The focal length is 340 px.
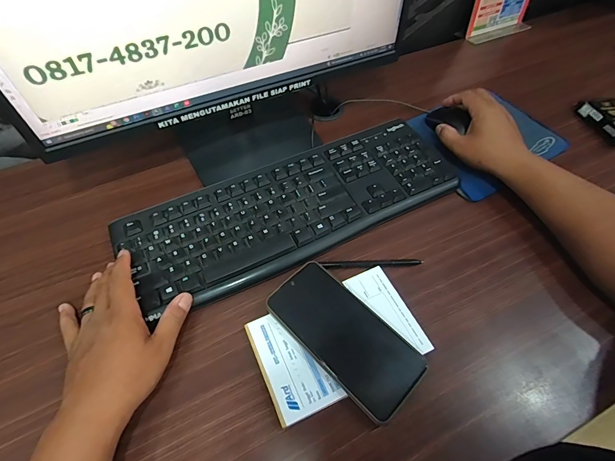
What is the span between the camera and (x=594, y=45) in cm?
75.4

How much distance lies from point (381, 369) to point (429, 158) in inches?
11.63

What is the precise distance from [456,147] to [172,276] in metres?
0.406

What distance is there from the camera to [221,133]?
1.721 ft

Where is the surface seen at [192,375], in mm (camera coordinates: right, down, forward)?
(-116, 146, 344)

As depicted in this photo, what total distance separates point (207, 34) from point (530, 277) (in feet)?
1.522

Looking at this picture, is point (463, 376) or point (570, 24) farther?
point (570, 24)

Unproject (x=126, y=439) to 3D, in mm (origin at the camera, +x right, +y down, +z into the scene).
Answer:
(-166, 191, 313)

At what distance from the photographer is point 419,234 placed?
0.432 metres

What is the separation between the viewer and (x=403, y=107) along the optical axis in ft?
1.851

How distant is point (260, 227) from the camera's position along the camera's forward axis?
1.370 ft

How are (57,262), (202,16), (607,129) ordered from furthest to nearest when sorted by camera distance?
(607,129)
(57,262)
(202,16)

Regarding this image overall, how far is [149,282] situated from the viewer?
37.8 cm

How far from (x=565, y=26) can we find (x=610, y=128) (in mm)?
435

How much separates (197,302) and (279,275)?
95 mm

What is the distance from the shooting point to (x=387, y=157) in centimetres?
48.2

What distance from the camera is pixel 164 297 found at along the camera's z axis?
36.8 centimetres

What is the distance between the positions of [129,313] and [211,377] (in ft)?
0.334

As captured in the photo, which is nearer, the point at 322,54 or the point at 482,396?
the point at 482,396

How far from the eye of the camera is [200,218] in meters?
0.424

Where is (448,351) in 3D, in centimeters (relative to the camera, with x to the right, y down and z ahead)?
(14.8, 12.7, 35.9)

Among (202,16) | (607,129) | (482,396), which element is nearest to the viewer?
(482,396)
